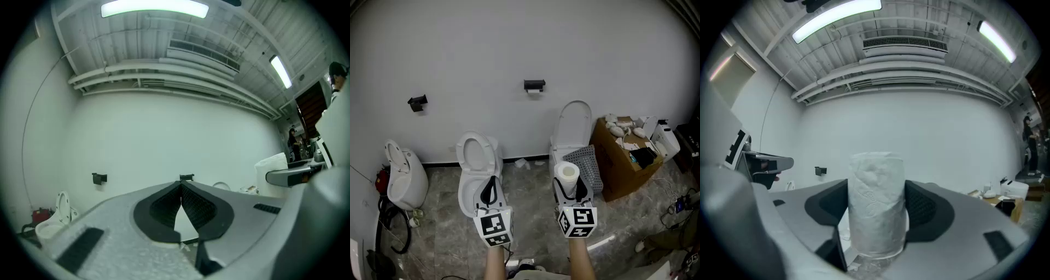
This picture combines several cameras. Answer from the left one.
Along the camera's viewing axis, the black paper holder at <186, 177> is 1.04 m out.
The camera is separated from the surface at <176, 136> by 1.25 m.
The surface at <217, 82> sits 1.25 m from the camera.
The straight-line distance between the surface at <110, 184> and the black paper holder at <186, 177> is 1.03 m.
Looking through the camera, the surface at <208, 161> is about 1.22 m away.
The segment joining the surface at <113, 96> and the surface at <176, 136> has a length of 1.45 m.
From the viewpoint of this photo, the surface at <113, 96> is 1.25 m away.
